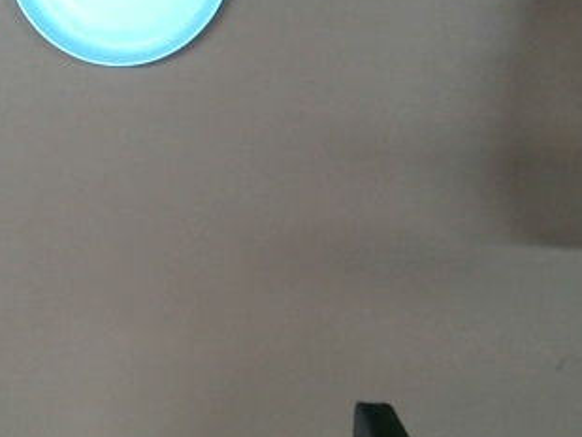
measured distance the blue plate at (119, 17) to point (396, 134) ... 253 mm
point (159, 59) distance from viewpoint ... 599 mm
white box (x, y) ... no white box in view
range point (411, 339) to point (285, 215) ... 161 mm
